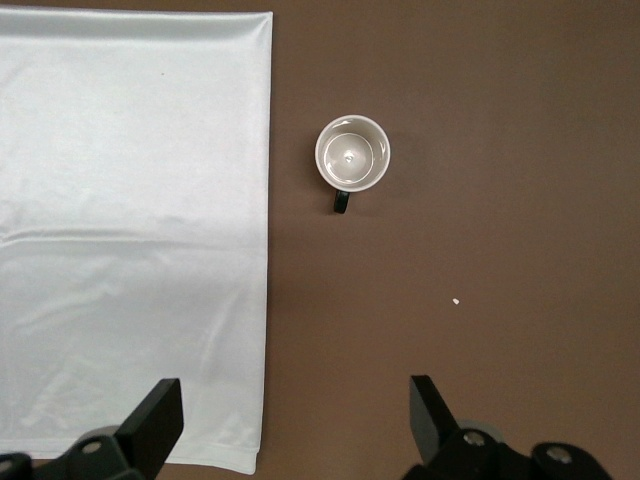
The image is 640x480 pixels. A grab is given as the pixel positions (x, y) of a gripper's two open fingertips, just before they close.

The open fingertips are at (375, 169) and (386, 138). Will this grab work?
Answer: No

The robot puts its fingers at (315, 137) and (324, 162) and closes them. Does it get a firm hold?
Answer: No

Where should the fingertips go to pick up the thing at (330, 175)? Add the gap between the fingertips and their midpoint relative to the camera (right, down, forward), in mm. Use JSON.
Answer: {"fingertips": [[364, 153], [397, 154]], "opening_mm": 46, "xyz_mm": [83, -125, 553]}

